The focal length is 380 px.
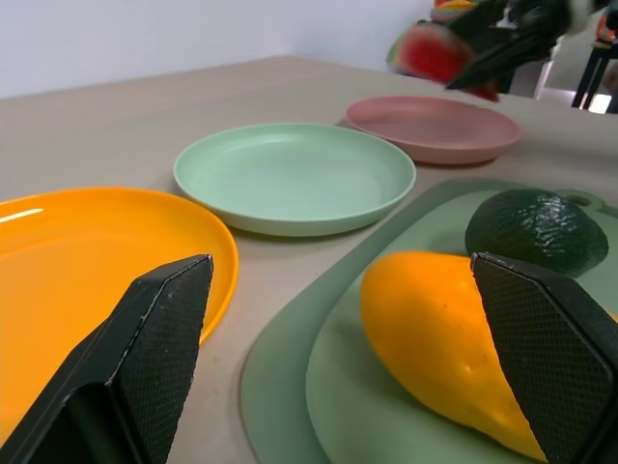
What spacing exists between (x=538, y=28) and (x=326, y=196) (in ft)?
0.621

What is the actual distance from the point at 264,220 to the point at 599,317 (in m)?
0.183

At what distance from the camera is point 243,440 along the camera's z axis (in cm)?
13.9

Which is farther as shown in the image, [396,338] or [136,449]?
[396,338]

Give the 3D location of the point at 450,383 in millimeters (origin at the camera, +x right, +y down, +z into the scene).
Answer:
(45, 47, 120)

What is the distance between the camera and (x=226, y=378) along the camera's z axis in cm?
16.1

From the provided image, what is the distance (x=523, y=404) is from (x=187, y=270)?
0.078m

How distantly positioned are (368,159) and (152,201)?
0.191 metres

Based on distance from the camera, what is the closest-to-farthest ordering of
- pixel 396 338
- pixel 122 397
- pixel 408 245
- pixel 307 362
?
1. pixel 122 397
2. pixel 396 338
3. pixel 307 362
4. pixel 408 245

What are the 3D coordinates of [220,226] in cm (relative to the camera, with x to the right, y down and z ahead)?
(-5.1, -0.4, 22.0)

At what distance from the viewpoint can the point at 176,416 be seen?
7.7 centimetres

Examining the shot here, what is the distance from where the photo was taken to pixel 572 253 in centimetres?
17.6

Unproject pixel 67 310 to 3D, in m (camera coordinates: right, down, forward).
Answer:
(-0.127, 0.040, 0.197)

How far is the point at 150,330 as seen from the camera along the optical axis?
0.217ft

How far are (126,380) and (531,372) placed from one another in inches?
2.96

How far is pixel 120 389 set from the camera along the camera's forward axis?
0.058 meters

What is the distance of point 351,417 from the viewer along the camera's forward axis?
0.139 metres

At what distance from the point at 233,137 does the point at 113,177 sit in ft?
0.371

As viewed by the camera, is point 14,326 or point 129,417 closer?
point 129,417

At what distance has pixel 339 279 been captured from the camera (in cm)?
21.8

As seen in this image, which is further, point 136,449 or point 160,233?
point 160,233

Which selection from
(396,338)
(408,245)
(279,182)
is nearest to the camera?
(396,338)

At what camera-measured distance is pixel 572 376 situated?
0.210 feet
